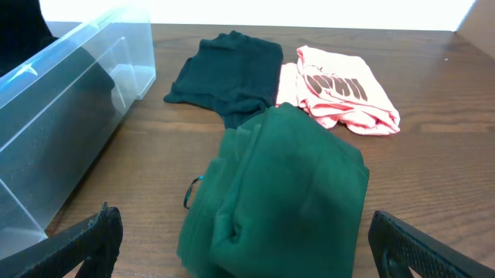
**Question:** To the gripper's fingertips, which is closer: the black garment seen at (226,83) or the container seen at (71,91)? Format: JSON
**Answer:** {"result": "container"}

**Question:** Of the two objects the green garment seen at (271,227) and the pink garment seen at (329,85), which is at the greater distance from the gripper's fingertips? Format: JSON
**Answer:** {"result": "pink garment"}

